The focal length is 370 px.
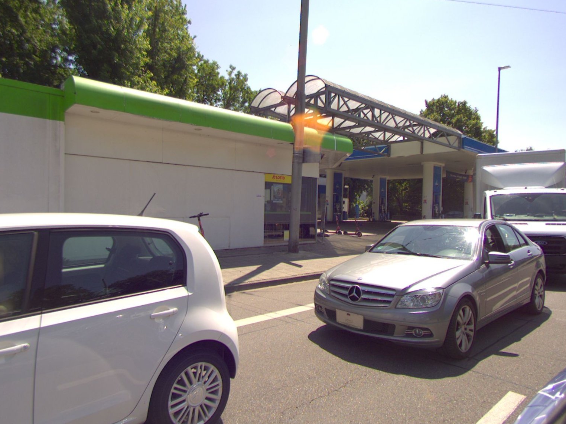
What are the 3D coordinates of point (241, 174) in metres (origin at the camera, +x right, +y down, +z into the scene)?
(-1.32, -1.13, 11.63)

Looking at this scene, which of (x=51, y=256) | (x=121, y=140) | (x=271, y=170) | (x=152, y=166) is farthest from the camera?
(x=271, y=170)

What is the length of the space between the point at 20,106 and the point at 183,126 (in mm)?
3728

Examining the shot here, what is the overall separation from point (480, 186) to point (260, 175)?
6.75 m

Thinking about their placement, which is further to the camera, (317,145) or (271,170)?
(271,170)

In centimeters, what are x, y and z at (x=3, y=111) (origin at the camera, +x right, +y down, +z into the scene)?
(-566, -196, 703)

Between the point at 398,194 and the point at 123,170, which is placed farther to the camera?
the point at 398,194

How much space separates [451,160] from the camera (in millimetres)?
27041

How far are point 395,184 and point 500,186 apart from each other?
165ft

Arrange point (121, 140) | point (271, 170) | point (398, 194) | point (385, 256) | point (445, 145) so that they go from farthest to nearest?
point (398, 194) → point (445, 145) → point (271, 170) → point (121, 140) → point (385, 256)

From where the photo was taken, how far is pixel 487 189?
38.2 feet

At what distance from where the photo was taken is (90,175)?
8.47 m

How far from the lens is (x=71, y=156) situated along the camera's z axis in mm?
8143

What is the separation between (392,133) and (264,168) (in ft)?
47.8

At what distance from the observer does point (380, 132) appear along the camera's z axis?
23553mm

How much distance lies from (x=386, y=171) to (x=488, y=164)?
2472 cm

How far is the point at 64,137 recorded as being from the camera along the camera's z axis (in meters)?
7.97

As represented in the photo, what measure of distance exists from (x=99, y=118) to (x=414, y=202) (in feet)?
154

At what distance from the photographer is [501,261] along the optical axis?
15.8ft

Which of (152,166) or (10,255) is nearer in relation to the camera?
(10,255)

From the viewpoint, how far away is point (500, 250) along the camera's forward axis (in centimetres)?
537

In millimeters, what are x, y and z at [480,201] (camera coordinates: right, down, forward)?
(5971, -292, 11739)

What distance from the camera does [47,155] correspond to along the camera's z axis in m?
7.62
